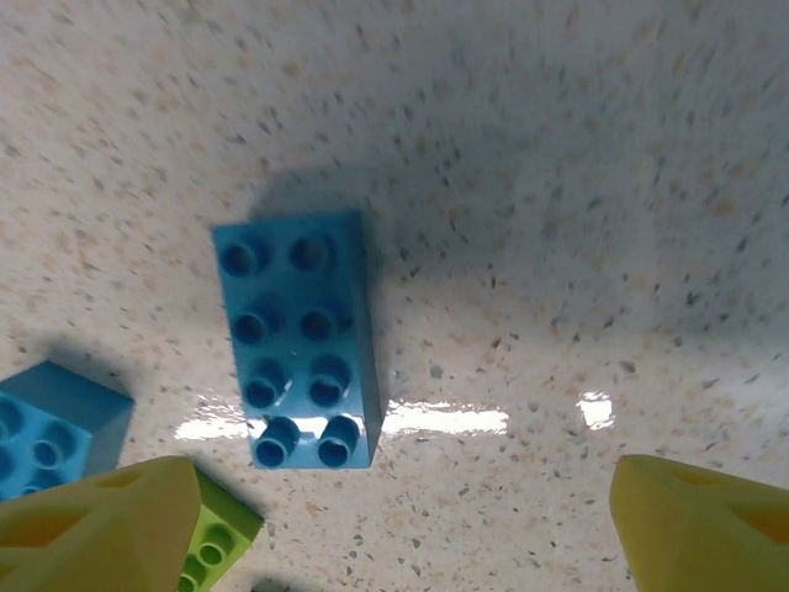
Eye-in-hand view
Prompt: Relative move from jaws to the lime green brick at column 226, row 530? Measure in inches.
Response: 2.1 in to the left; 2.2 in down; 1.2 in forward

Prompt: Compute the displacement from the fingertips to the blue brick at column 291, row 271 in the end-effector frame. Measure in inches.
Response: 1.0 in to the left; 1.1 in up; 1.3 in forward

